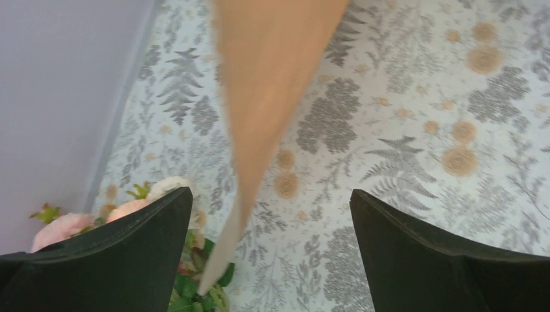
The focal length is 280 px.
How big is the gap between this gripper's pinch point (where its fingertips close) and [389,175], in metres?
0.288

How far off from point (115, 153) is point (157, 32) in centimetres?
26.3

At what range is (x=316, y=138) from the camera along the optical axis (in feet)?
1.413

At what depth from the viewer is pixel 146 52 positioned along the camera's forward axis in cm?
57.4

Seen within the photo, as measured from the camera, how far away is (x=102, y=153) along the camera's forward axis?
0.558 m

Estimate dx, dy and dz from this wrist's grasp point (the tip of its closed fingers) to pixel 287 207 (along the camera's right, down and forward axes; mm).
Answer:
(19, 55, 275)

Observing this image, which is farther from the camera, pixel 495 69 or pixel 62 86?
pixel 62 86

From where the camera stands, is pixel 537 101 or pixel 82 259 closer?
pixel 82 259

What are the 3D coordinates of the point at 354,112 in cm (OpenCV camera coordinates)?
(11.8, -7.0, 42.0)

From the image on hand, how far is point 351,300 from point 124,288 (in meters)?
0.359

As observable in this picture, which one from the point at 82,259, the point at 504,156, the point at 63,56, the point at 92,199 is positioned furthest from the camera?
the point at 92,199

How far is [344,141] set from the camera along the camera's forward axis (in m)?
0.417

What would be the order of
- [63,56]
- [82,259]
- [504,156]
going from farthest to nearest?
[63,56] → [504,156] → [82,259]

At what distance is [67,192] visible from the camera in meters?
0.520

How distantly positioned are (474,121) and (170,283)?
0.412 m

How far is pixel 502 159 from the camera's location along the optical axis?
352mm

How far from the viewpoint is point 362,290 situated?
37.2 centimetres

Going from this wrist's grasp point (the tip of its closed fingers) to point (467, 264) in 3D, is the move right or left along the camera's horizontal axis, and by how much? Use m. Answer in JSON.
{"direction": "right", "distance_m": 0.044}

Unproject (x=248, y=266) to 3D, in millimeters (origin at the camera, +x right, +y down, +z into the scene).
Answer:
(-42, 163, 425)

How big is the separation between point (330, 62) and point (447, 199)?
26.3 cm

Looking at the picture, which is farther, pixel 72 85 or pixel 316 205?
pixel 72 85

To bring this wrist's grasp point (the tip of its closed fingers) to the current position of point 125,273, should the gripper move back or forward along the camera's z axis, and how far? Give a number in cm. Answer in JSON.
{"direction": "back", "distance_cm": 6.5}

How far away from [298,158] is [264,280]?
19.0 centimetres

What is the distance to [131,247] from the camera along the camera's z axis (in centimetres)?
8.7

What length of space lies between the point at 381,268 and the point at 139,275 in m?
0.088

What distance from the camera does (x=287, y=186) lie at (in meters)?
0.430

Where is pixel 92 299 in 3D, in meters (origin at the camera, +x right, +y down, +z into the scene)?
(-0.046, 0.035, 0.069)
